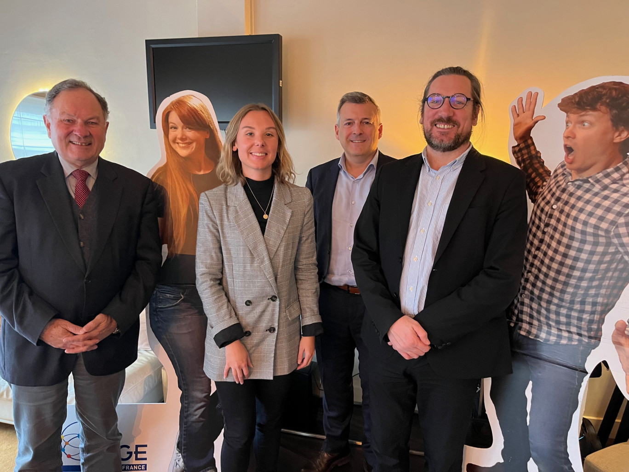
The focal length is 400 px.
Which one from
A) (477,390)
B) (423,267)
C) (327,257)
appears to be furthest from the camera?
(477,390)

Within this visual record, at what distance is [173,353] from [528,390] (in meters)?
1.72

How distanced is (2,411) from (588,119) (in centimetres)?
360

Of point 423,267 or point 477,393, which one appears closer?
point 423,267

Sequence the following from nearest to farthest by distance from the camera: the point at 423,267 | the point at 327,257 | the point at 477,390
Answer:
the point at 423,267
the point at 327,257
the point at 477,390

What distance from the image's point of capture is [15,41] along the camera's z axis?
319 cm

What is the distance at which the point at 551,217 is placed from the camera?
1.71 m

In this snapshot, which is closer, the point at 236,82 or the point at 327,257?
the point at 327,257

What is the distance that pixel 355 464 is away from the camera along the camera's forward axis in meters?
2.37

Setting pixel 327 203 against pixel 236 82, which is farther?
pixel 236 82

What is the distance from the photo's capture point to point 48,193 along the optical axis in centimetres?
166

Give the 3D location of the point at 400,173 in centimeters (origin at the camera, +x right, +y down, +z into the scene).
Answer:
(36, -26, 168)

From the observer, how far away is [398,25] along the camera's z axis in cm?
270

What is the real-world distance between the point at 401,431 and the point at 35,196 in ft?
5.96

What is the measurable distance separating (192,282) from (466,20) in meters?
2.35

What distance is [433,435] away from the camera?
160 centimetres

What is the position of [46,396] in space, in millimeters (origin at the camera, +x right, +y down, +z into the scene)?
(-1151, 690, 1722)

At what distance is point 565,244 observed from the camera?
166 centimetres

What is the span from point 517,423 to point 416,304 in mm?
848

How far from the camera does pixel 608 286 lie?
1602mm

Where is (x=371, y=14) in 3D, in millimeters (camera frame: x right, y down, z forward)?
(389, -1502, 2725)

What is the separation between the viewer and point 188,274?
207 centimetres

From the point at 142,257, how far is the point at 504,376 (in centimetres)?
176
